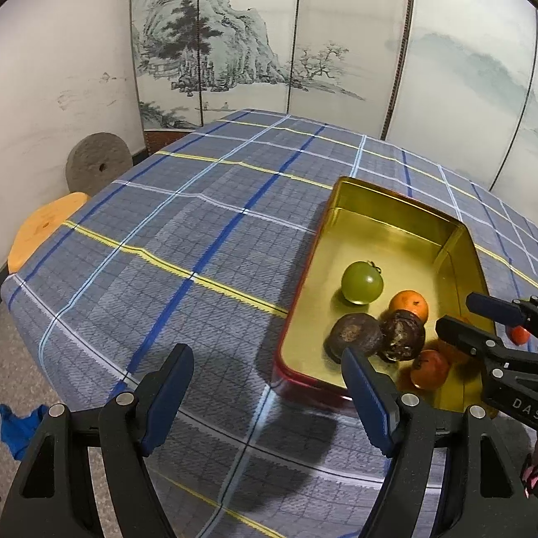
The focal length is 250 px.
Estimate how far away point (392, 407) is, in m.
0.07
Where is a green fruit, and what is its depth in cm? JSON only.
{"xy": [363, 284], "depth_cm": 19.6}
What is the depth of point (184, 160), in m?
0.38
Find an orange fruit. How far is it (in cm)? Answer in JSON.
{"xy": [411, 301], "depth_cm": 18.6}
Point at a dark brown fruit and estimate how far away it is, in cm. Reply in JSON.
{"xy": [404, 333], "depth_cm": 16.4}
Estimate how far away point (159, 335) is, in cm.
18.9
